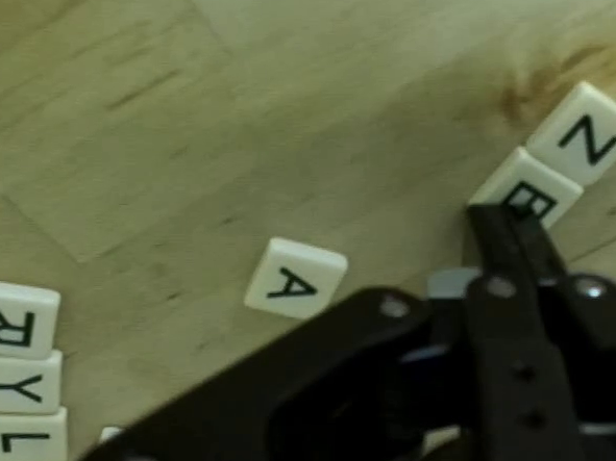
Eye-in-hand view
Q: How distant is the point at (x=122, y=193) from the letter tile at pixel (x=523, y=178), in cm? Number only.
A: 8.5
